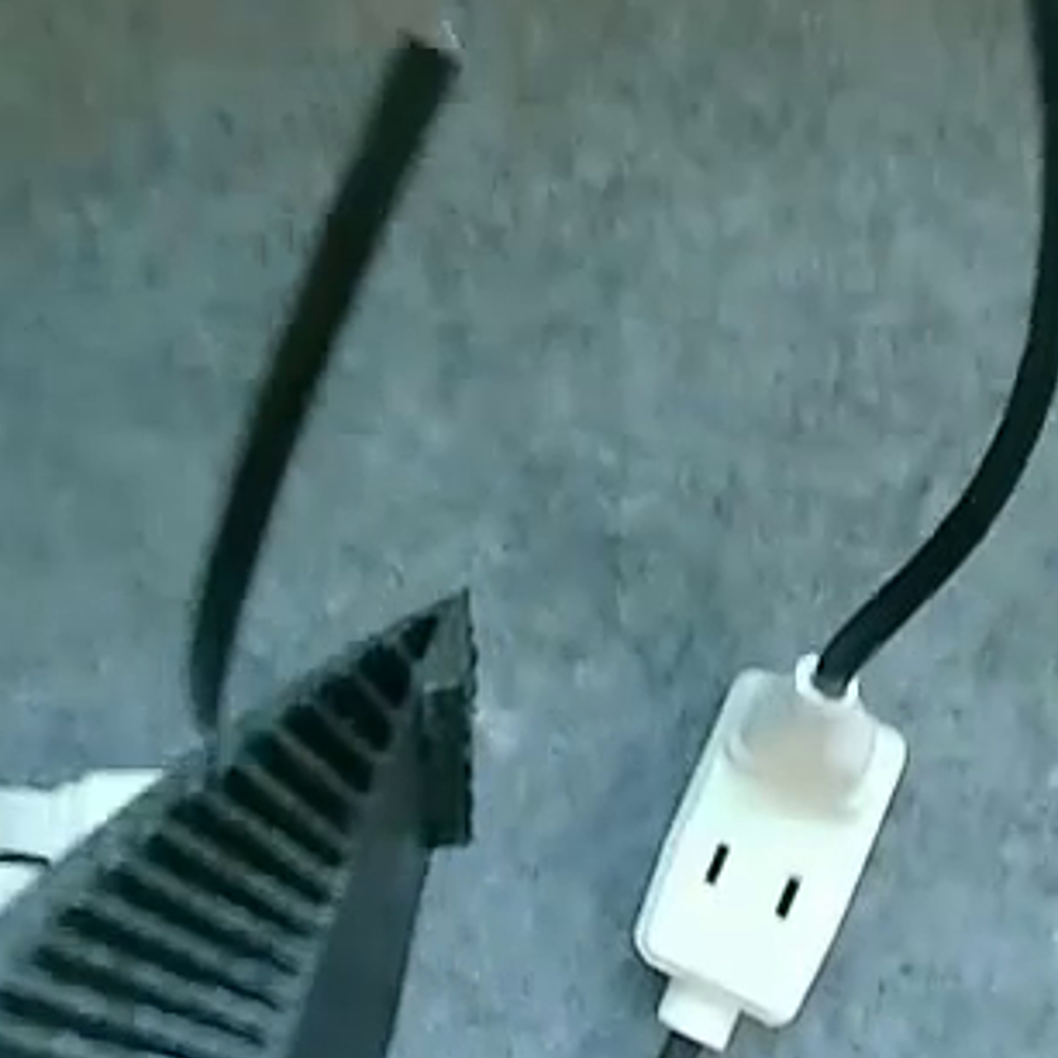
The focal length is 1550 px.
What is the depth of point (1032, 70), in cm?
29.4
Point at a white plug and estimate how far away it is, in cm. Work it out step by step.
Pixel: (790, 794)
Endpoints: (677, 819), (852, 891)
Span in the image = √((852 − 677)² + (891 − 819)²) = 189 px
Real span ≈ 2.9 cm
Distance = focal length × real span / span in the image = 1550 × 2.9 / 189 = 23.8 cm
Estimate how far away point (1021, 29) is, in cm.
29.6
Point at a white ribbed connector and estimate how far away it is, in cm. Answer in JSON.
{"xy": [39, 821], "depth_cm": 26.2}
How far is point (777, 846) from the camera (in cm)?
24.5
